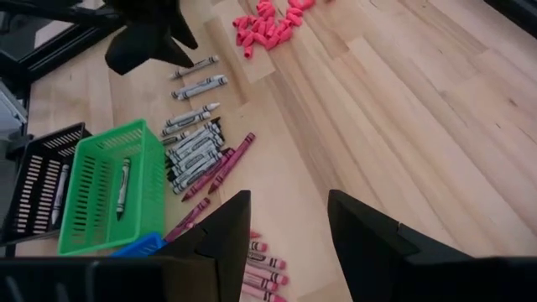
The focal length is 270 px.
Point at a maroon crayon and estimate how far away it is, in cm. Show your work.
Location: (230, 164)
Edge pixels: (209, 193), (252, 134)
Apparent size = sqrt((252 - 209)^2 + (193 - 134)^2) = 73 px
True size: about 9.0 cm
Distance from the camera = focal length * true size / apparent size = 270 * 9.0 / 73 = 33.3 cm
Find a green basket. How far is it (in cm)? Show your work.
Location: (94, 231)
Edge pixels: (69, 187), (164, 187)
Apparent size = 164 - 69 = 95 px
True size: about 11.9 cm
Distance from the camera = focal length * true size / apparent size = 270 * 11.9 / 95 = 33.8 cm
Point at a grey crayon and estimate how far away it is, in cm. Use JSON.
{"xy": [205, 62], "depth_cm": 42.9}
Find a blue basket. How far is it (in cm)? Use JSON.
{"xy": [148, 244], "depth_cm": 28.1}
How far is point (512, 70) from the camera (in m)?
0.281
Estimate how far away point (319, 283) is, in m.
0.260
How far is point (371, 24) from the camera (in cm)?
35.9
